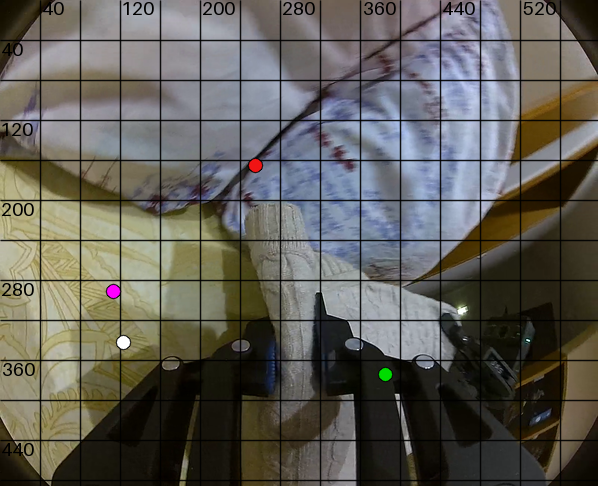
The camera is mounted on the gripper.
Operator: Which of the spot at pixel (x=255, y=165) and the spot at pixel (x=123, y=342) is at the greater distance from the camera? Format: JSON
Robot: {"value": "spot at pixel (x=255, y=165)"}
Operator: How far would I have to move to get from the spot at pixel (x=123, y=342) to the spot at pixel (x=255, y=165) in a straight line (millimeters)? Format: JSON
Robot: {"value_mm": 135}
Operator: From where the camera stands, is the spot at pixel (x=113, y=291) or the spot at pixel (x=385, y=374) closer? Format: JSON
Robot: {"value": "spot at pixel (x=385, y=374)"}
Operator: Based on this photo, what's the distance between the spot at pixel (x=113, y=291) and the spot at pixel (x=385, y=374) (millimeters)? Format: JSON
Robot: {"value_mm": 130}
